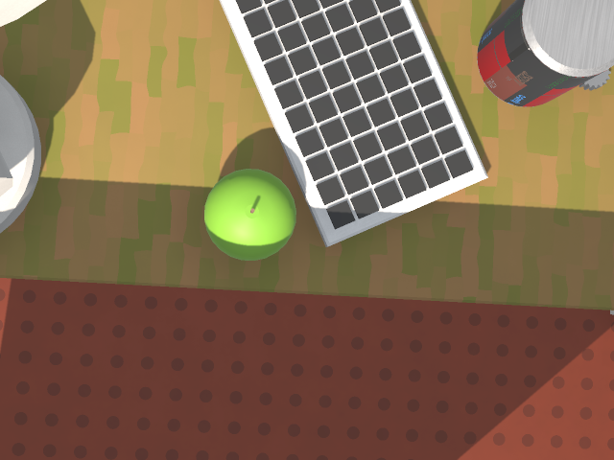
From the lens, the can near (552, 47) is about 596 mm away.
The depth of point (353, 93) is 676 mm.
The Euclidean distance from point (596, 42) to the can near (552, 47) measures 29 mm.
